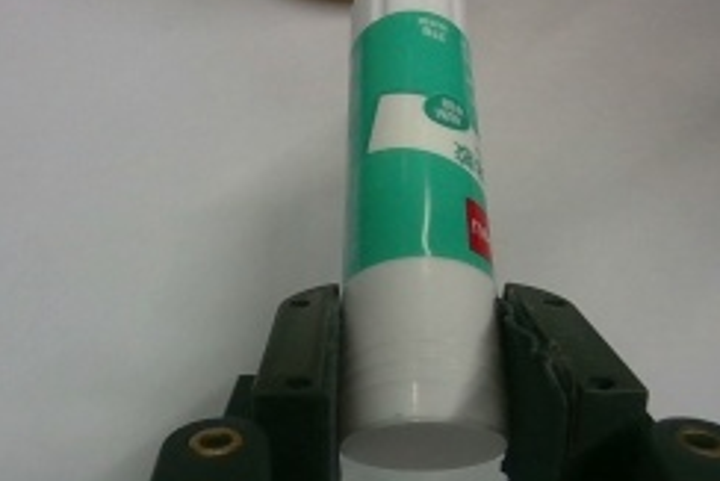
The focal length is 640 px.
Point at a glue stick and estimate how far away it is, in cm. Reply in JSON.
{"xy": [423, 373], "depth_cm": 7.8}
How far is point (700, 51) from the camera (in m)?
0.231
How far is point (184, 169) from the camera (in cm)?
19.1
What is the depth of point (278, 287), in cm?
17.4
